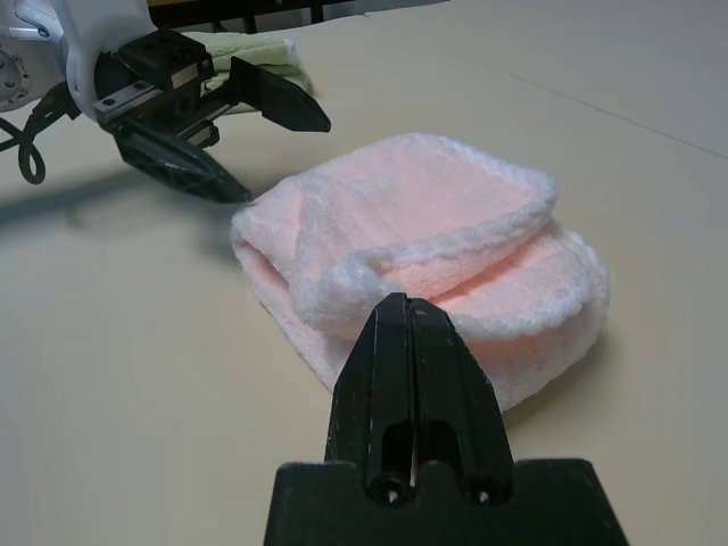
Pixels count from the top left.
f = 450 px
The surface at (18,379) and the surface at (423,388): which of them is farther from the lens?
the surface at (18,379)
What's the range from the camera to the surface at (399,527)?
5.7 centimeters
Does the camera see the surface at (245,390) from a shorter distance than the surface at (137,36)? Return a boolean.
true
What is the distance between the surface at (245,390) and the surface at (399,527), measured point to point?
16.5 centimeters
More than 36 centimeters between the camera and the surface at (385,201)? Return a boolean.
false
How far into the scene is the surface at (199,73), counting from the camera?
27.2 centimeters
